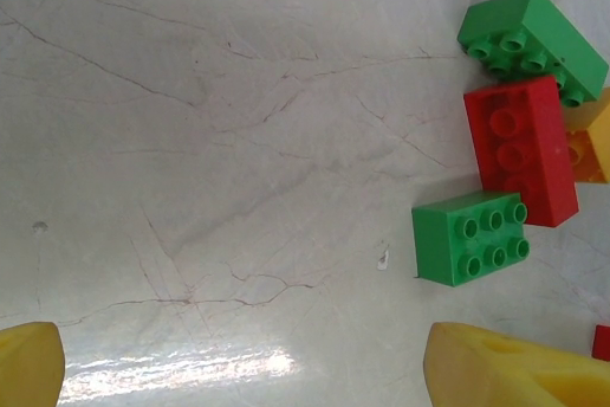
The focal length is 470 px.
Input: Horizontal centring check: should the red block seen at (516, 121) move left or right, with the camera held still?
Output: left
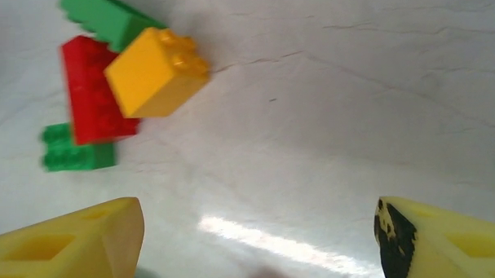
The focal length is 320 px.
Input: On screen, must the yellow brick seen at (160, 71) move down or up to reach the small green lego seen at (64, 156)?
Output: down
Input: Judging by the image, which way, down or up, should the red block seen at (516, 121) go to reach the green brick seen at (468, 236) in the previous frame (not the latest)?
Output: down
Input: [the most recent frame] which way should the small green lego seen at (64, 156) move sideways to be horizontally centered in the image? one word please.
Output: right
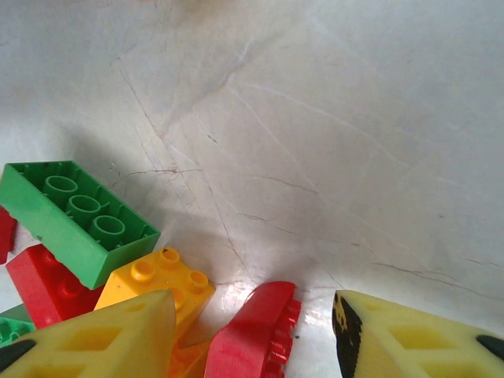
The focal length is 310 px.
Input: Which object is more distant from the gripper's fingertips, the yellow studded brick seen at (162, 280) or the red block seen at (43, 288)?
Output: red block
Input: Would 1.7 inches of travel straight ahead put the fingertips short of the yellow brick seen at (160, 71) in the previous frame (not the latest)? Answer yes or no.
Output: yes
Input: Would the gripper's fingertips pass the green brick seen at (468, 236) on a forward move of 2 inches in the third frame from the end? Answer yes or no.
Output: no
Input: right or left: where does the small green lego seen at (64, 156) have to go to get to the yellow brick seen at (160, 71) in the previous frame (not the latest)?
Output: right
